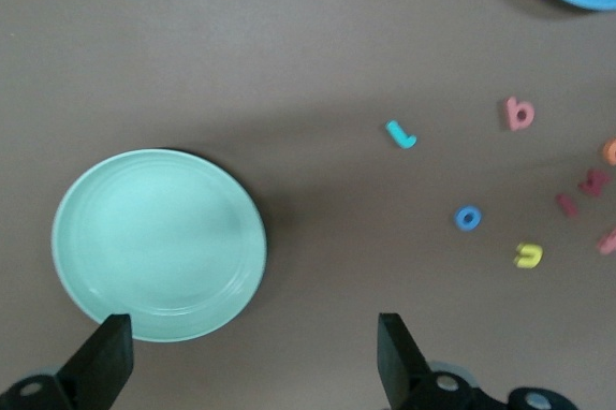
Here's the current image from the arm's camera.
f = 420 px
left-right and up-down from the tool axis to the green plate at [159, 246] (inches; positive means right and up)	(-4.4, -1.6)
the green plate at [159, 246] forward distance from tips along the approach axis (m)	0.246
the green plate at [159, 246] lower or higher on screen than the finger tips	higher
